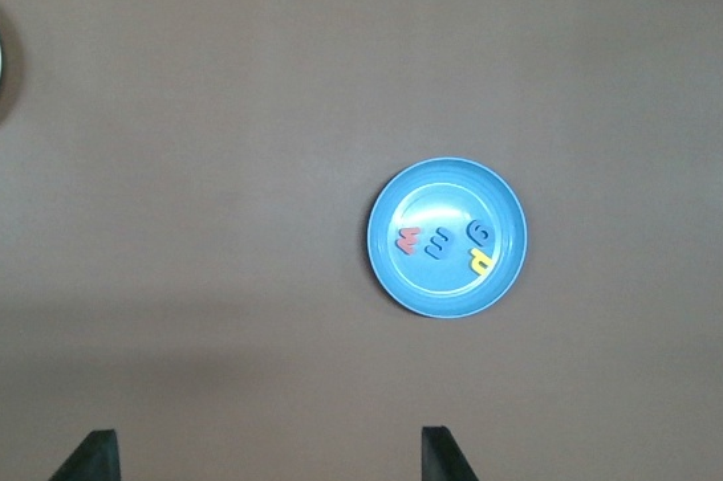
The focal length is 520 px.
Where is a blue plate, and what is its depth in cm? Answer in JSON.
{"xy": [511, 276], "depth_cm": 62.8}
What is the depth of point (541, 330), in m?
0.65
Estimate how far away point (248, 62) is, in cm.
63.7
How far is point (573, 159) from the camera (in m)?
0.65
